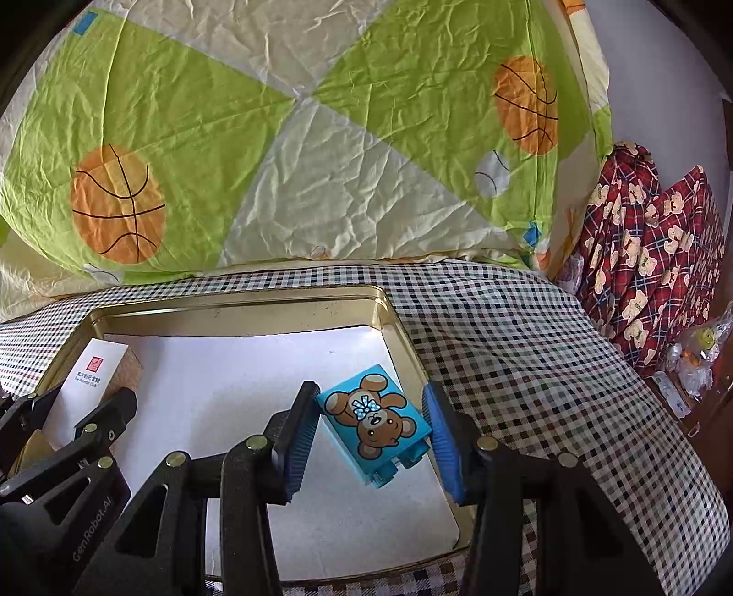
The tray located at (x=390, y=317) is at a depth of 209 mm.
Seen from the camera, the spot at (x=218, y=132) lies at a depth of 216 mm.
Depth-wise, of the bear block located at (x=374, y=422) and the quilt located at (x=293, y=137), the nearer is the bear block.
The camera is separated from the checked cloth located at (x=527, y=348) by 250 mm.
Of the spot at (x=386, y=328) and the paper sheet located at (x=237, y=390), the shallower in depth is the paper sheet located at (x=237, y=390).
